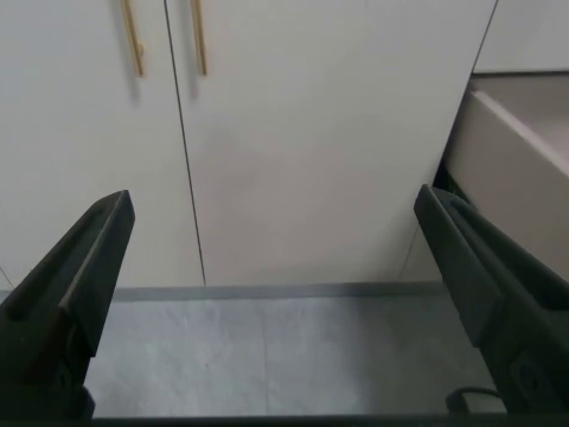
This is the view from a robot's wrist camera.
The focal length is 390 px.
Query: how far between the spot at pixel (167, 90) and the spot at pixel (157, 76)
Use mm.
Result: Approximately 22 millimetres.
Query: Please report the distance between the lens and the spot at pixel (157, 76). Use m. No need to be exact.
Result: The depth is 0.49 metres.
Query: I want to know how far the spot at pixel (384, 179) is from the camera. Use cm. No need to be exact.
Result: 64 centimetres from the camera.
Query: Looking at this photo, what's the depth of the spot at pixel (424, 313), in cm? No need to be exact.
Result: I'd estimate 86 centimetres.
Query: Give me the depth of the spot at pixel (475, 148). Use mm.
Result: I'd say 572 millimetres.
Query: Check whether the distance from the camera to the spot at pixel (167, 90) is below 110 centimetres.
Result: Yes.
